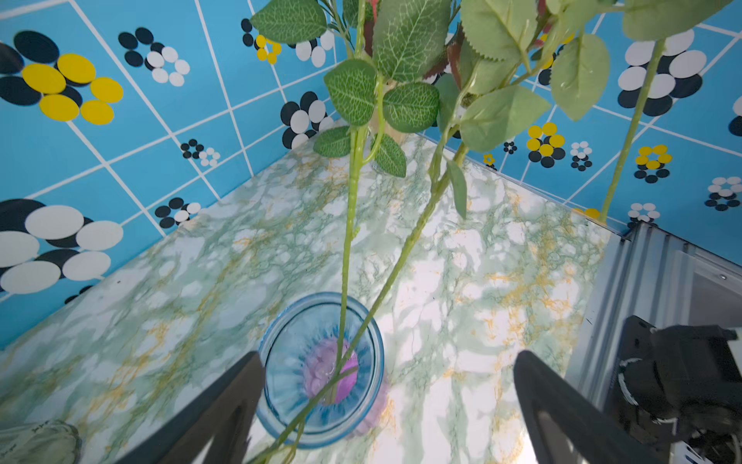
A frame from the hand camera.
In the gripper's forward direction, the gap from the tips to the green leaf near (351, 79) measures 8.5 cm.
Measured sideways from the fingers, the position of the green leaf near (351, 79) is 1.6 cm left.
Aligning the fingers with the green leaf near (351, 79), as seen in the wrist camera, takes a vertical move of 8.7 cm up.
